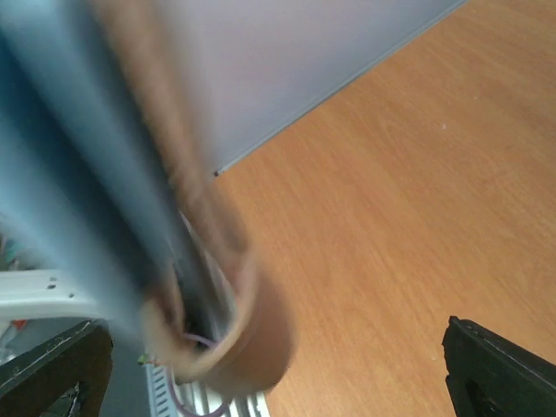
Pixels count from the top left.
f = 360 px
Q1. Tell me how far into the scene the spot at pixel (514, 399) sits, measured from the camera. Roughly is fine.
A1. 0.07 meters.

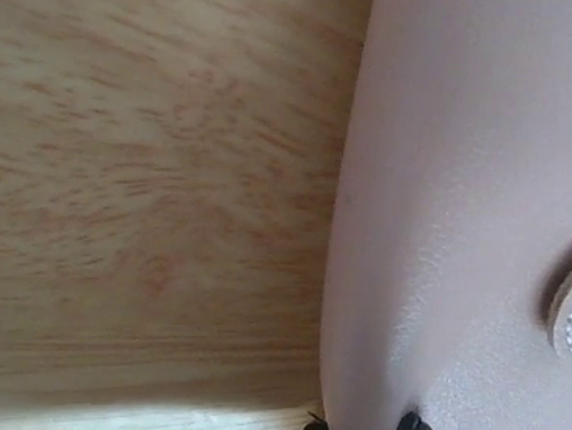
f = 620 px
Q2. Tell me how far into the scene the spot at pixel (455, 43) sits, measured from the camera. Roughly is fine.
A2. 0.07 meters.

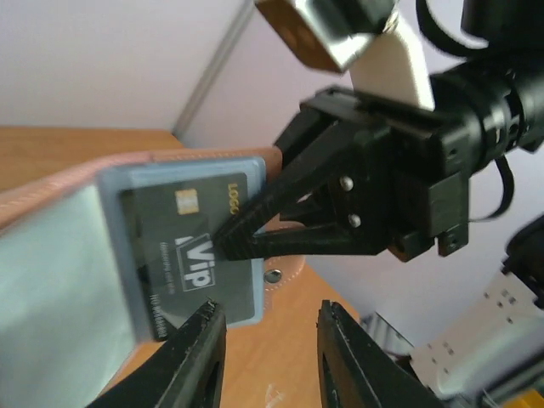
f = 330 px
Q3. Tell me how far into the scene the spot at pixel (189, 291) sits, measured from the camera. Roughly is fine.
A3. 0.16 meters.

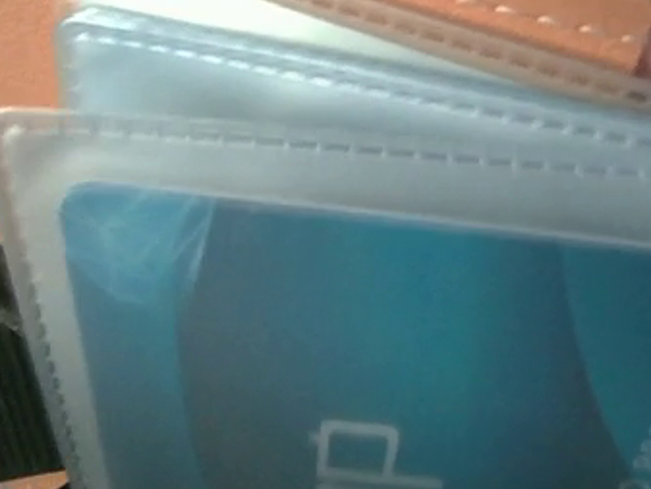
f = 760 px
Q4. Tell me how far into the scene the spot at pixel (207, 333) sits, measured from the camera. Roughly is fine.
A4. 0.07 meters.

